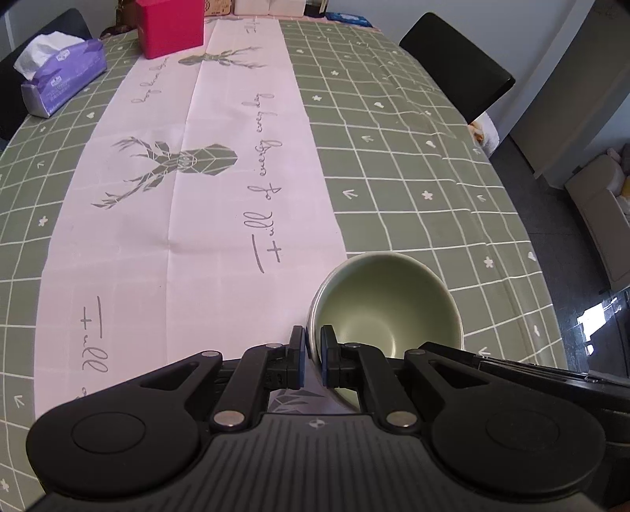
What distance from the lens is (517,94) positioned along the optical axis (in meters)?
0.950

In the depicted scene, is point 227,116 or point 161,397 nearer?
point 161,397

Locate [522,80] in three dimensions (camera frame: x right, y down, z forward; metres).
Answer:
(0.922, -0.815, 0.878)

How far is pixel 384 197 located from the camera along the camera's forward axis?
0.310 metres

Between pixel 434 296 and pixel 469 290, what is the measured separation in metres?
0.127

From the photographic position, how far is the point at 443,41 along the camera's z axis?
502 millimetres

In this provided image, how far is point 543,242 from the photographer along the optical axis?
1.496 meters

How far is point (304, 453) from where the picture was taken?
0.050 m

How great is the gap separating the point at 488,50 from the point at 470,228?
1.040 m

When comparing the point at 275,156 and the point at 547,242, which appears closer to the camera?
the point at 275,156

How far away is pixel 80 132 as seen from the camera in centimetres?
27.6

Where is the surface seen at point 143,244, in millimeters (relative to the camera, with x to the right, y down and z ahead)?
(-154, -16, 229)

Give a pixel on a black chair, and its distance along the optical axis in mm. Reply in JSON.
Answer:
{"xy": [456, 65], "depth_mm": 468}

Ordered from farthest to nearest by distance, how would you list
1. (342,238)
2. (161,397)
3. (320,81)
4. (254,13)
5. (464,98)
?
(254,13) → (464,98) → (320,81) → (342,238) → (161,397)

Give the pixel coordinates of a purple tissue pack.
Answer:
(59,80)

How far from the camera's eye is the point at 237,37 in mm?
462

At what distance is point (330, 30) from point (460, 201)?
57.1cm

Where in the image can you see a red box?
[169,26]

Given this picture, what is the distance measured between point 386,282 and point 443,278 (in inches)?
4.65

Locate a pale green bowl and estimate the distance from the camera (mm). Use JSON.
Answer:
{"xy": [388, 301], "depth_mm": 197}

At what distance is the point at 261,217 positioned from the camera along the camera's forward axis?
0.266m

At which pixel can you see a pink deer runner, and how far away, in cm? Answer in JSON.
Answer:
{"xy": [189, 189], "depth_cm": 26.4}
